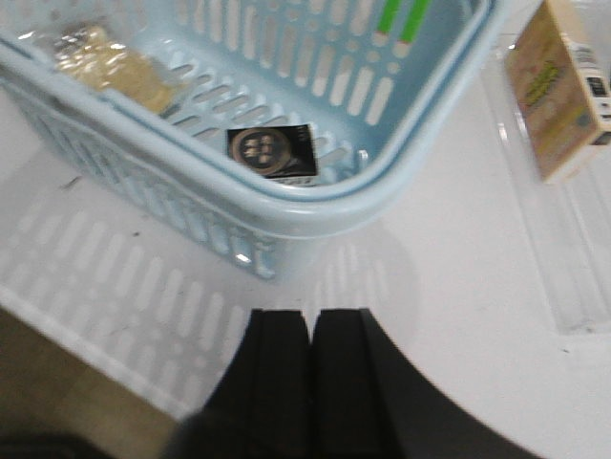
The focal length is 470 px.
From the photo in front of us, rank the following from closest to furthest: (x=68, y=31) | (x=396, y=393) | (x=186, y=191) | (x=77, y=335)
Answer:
(x=396, y=393)
(x=186, y=191)
(x=77, y=335)
(x=68, y=31)

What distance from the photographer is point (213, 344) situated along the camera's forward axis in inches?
13.77

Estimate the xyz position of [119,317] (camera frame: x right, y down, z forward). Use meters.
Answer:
(-0.136, 0.074, 0.352)

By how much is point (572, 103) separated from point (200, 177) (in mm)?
346

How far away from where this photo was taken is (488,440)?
0.068m

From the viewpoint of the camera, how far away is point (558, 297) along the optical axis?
397 mm

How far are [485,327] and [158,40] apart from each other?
1.313 feet

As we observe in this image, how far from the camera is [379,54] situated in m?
0.367

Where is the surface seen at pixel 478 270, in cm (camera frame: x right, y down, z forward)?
(15.0, 4.4, 40.1)

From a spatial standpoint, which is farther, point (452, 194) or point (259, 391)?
point (452, 194)

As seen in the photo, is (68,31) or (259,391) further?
(68,31)

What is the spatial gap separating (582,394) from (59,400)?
3.417 ft

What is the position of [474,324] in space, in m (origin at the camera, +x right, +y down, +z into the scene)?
(0.138, 0.085, 0.378)

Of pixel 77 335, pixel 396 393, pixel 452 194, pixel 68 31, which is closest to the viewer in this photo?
pixel 396 393

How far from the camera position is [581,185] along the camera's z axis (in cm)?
45.4

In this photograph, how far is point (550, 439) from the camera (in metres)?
0.342

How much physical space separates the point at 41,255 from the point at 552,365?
1.330ft

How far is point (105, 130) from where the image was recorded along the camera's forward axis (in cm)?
21.3

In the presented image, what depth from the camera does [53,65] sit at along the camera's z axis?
0.229 m

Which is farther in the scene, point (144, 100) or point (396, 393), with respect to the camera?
point (144, 100)

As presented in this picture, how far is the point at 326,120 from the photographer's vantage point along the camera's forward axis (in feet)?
1.456

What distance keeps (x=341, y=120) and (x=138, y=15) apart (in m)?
0.210

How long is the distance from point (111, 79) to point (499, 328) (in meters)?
0.366
